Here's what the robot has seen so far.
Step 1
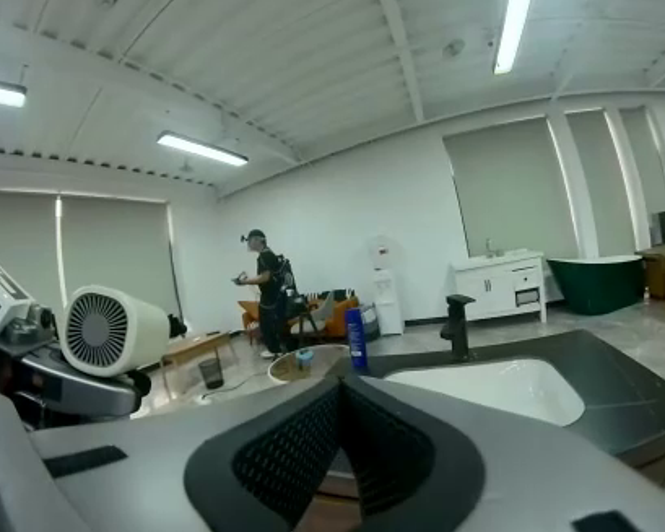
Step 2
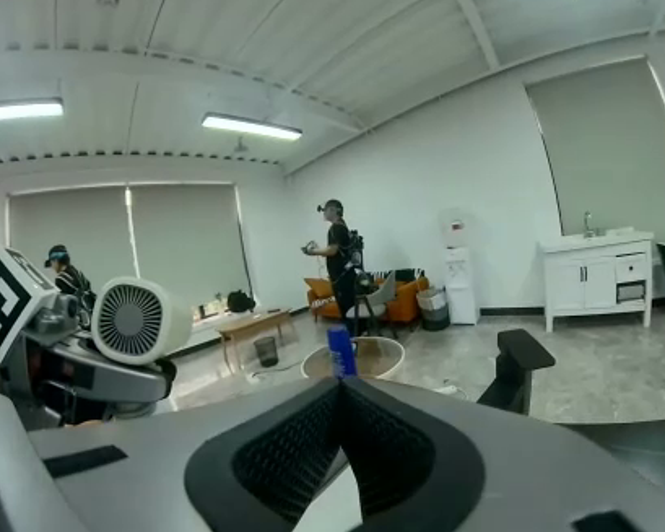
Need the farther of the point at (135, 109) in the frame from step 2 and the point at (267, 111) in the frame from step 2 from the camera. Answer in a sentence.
Between the point at (135, 109) in the frame from step 2 and the point at (267, 111) in the frame from step 2, the object deeper in the scene is the point at (267, 111) in the frame from step 2.
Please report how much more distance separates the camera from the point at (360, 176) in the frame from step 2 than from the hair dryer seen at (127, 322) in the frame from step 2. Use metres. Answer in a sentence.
How much farther the point at (360, 176) in the frame from step 2 is than the hair dryer seen at (127, 322) in the frame from step 2 from the camera: 3.19 m.
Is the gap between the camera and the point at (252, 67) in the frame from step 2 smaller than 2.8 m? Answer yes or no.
yes
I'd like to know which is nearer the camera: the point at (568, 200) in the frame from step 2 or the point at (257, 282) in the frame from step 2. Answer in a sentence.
Looking at the point at (568, 200) in the frame from step 2 and the point at (257, 282) in the frame from step 2, the camera sits closer to the point at (568, 200) in the frame from step 2.
